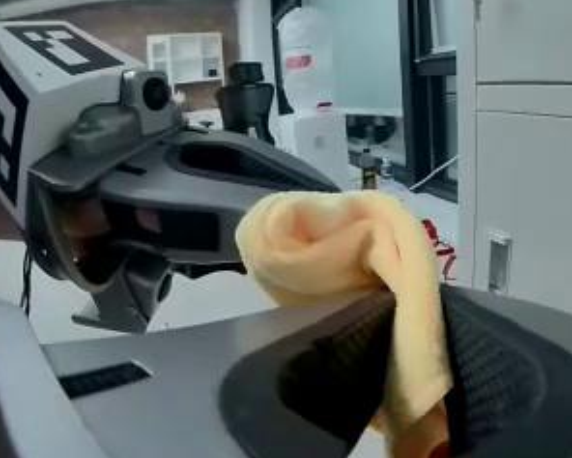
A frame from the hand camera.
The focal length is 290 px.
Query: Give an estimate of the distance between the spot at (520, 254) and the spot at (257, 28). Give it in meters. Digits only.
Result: 4.374
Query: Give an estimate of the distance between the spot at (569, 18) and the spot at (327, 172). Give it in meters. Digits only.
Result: 1.509
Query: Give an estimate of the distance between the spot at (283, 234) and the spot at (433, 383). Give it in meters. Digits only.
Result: 0.072
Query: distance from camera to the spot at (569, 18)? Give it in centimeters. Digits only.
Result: 11.9
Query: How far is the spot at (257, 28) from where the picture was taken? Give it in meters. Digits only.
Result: 3.605
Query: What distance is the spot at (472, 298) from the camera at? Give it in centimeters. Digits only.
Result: 9.0
